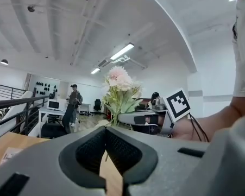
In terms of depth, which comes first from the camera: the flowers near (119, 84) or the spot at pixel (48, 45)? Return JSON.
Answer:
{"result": "flowers near (119, 84)"}
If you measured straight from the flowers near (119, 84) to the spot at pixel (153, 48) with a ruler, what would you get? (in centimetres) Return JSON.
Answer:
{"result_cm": 336}
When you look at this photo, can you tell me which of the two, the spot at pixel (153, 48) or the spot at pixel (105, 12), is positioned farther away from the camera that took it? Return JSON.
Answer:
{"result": "spot at pixel (153, 48)"}
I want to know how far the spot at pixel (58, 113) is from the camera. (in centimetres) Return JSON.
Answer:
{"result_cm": 153}
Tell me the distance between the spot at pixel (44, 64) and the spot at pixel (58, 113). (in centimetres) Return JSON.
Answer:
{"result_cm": 502}
